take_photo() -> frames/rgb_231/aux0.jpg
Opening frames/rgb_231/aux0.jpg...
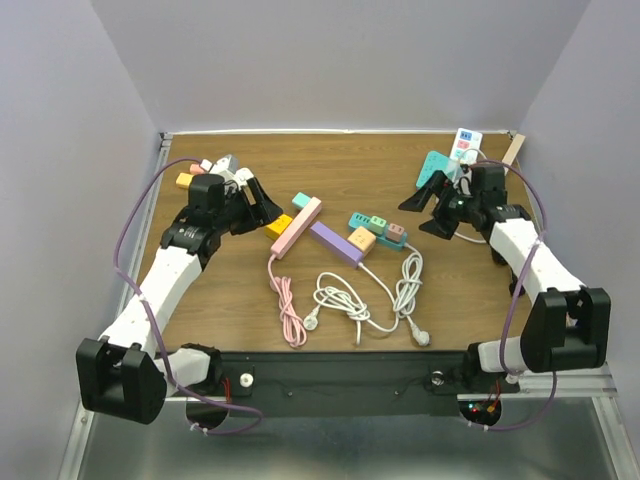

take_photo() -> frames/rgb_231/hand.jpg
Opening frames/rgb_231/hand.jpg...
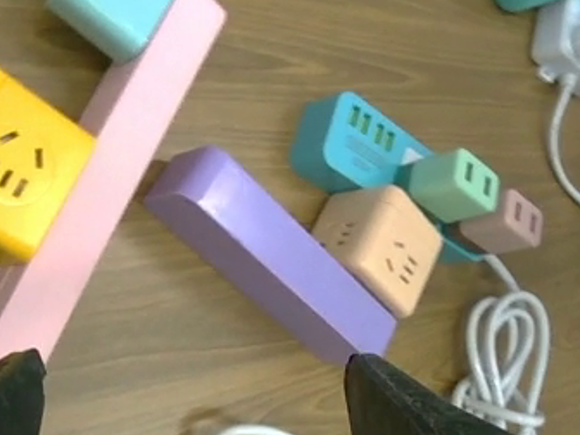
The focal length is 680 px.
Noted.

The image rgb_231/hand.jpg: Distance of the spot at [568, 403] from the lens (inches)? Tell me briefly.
Somewhere near 23.3 inches.

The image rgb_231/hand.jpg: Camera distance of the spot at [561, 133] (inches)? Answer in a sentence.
It's 23.9 inches away.

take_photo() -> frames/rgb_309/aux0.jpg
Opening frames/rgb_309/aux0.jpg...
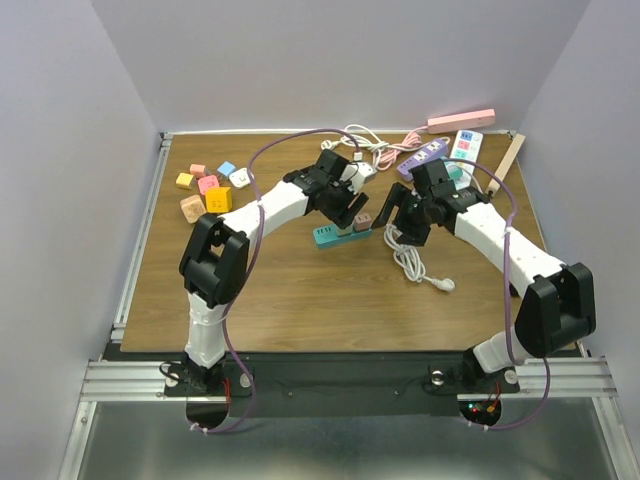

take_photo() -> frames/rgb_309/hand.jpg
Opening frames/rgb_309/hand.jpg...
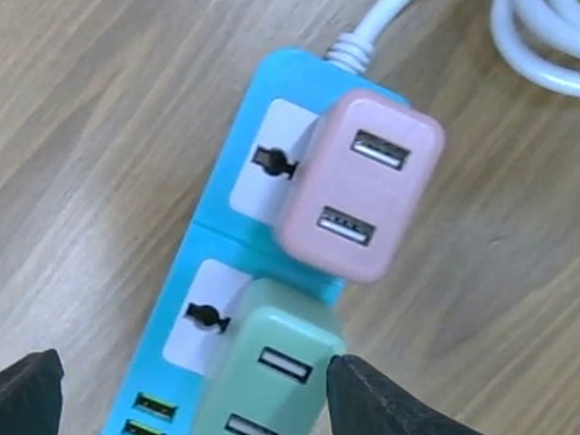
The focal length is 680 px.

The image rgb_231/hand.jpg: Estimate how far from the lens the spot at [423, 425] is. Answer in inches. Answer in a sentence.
That's 3.9 inches.

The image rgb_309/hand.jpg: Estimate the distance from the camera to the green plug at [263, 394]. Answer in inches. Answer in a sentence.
It's about 6.0 inches away.

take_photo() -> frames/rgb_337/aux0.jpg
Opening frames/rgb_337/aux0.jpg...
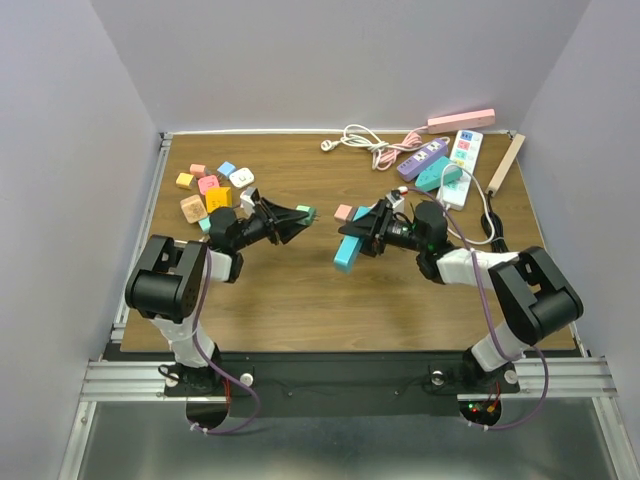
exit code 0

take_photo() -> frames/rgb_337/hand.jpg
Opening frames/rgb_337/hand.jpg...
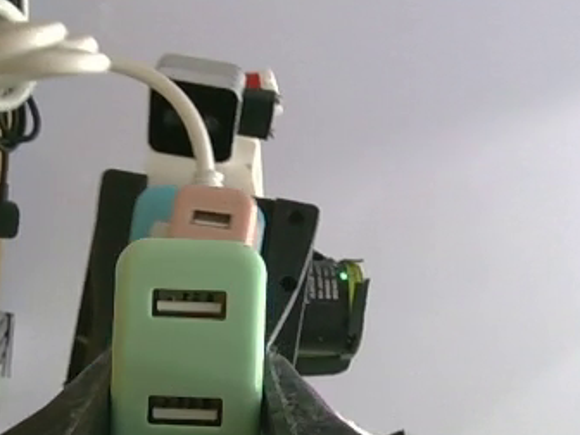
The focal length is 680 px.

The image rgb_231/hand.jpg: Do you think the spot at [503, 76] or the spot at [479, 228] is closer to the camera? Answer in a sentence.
The nearer one is the spot at [479, 228].

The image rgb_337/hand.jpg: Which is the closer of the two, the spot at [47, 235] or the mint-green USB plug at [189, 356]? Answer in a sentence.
Pretty sure it's the mint-green USB plug at [189, 356].

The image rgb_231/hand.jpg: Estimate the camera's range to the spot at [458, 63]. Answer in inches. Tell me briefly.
Somewhere near 20.6 inches.

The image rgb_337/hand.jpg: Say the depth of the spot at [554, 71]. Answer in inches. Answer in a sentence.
Its depth is about 33.6 inches.

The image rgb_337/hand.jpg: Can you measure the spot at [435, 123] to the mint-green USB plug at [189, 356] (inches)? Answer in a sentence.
I'd say 30.5 inches.

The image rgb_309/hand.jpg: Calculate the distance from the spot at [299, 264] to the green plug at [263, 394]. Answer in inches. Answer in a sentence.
The distance is about 2.0 inches.

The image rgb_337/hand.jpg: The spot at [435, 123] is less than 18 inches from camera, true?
No.

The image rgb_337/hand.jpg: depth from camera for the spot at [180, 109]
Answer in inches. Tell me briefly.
Around 11.0 inches.

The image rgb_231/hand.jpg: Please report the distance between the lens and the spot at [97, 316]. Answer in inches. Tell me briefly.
About 12.8 inches.

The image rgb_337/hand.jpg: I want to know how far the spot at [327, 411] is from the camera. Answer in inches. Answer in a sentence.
It's roughly 4.3 inches from the lens.

